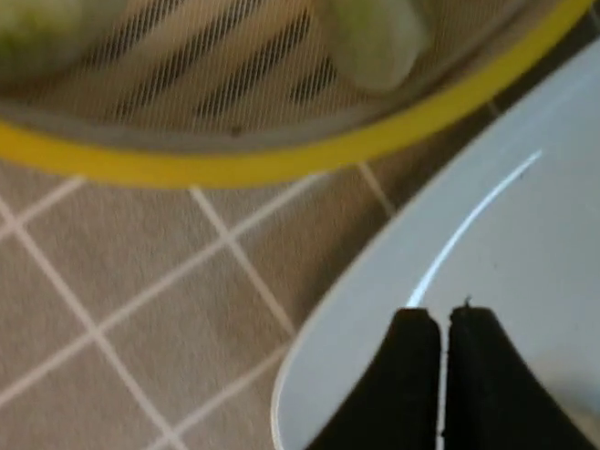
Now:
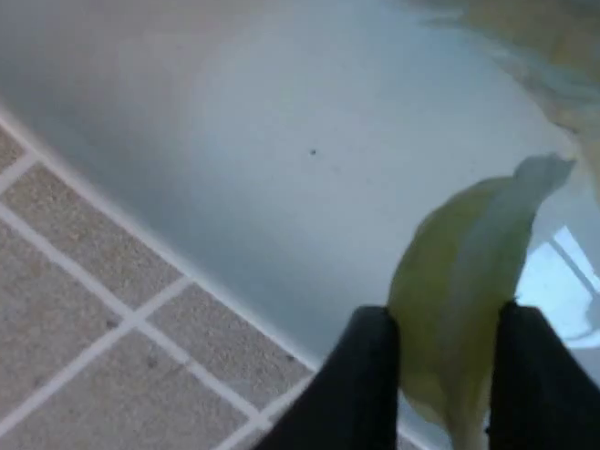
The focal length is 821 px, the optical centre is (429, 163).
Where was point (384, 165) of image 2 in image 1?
out of view
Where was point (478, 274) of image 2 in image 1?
out of view
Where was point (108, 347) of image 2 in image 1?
out of view
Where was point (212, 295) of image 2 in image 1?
out of view
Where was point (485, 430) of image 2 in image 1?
on the gripper
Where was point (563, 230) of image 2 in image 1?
out of view
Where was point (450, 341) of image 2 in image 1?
out of view
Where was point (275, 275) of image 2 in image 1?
out of view
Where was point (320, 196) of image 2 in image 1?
out of view
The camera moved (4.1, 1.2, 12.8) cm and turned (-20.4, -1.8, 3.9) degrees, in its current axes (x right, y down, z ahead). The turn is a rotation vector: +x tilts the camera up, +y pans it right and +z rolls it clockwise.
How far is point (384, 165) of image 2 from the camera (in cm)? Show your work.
Same point in image 1: out of view, so can't triangulate
Estimated depth ≈ 17.3 cm
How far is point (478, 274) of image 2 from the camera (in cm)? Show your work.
Same point in image 1: out of view, so can't triangulate
Estimated depth ≈ 11.4 cm
